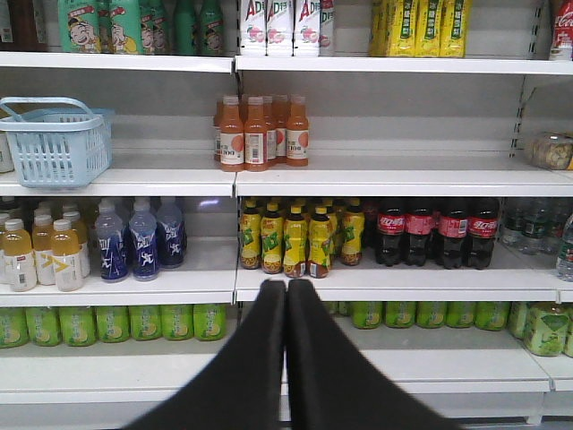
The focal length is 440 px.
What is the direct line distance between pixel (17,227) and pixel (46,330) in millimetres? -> 380
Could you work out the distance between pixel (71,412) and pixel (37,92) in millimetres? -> 911
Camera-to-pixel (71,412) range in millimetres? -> 1197
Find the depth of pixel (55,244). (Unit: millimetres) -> 1111
